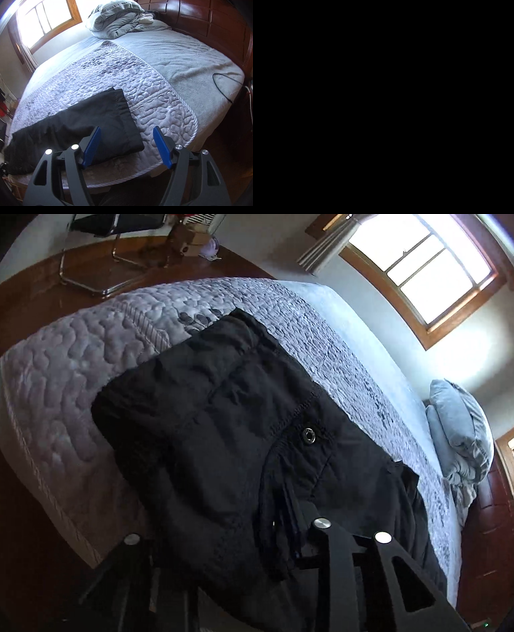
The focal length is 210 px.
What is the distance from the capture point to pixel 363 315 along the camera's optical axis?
1584 millimetres

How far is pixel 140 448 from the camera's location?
90 mm

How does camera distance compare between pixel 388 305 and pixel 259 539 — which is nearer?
pixel 259 539

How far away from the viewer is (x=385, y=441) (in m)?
0.374

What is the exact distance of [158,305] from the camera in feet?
0.611

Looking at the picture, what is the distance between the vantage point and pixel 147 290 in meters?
0.197

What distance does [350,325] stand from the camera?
87.8 centimetres

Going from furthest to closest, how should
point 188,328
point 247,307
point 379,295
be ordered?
point 379,295 > point 247,307 > point 188,328

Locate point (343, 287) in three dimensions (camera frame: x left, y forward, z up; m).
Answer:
(-0.812, 1.507, 1.303)

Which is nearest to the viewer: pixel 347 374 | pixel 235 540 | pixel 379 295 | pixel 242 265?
pixel 235 540

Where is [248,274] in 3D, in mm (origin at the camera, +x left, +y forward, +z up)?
(89, 1763, 1593)

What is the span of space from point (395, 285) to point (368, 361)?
1.500 m

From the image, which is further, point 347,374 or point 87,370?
point 347,374

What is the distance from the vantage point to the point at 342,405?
12.46 inches

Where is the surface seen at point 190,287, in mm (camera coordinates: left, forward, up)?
(100, 252, 209)

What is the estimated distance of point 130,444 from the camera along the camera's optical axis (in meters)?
0.090

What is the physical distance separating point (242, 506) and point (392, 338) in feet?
7.145

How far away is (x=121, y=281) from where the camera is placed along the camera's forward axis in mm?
841

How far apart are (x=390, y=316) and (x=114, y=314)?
2.145 meters

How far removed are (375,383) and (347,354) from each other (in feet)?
0.483

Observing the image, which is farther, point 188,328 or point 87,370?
point 188,328

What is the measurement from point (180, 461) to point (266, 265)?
7.451ft

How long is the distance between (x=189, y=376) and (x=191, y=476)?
0.063m
